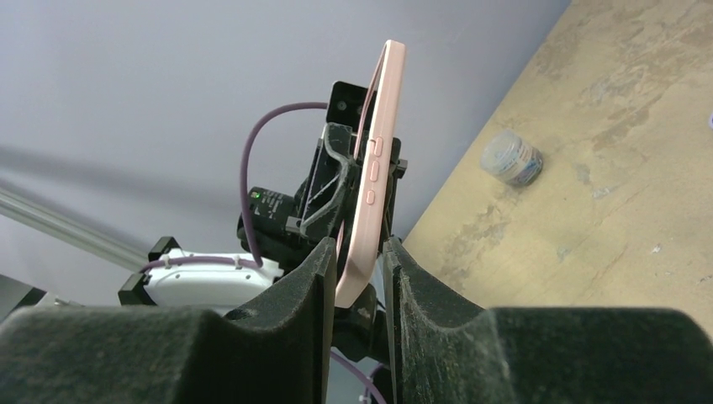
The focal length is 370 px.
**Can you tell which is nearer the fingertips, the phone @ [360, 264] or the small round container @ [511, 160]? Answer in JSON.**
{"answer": "phone"}

